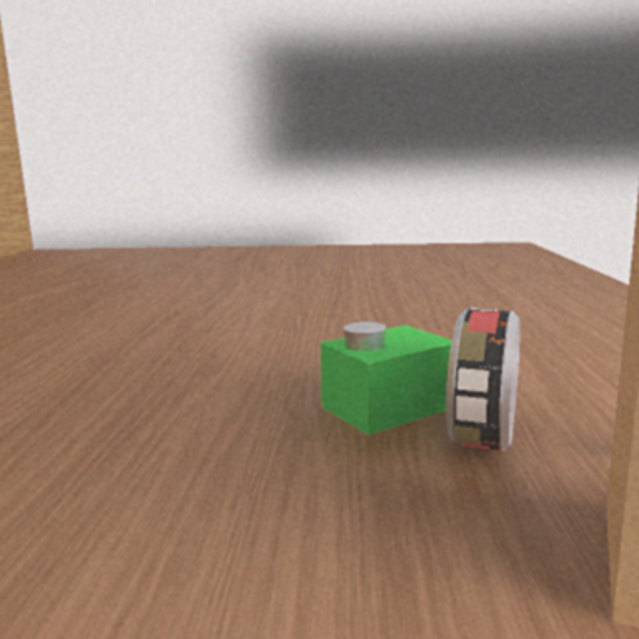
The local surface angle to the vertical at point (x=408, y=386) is 0°.
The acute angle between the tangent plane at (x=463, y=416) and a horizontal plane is 77°.
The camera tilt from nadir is 76°.
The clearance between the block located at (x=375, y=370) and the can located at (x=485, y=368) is 0.5 inches.
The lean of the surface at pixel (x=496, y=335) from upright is 56°.
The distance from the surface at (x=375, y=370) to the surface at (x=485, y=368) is 3.2 inches.
